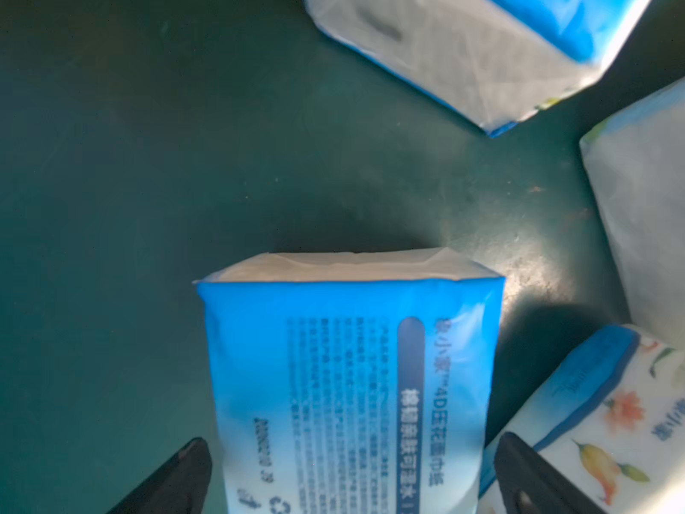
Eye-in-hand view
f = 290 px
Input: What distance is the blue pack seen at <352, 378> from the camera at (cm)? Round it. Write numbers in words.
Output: Eight centimetres
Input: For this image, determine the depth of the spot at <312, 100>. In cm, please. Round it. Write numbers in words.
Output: Thirteen centimetres
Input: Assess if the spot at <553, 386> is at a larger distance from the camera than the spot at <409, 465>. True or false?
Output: True
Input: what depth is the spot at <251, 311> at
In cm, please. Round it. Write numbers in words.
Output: Eight centimetres
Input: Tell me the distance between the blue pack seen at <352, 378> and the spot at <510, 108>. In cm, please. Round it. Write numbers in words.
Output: Ten centimetres
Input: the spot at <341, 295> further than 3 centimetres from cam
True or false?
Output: True
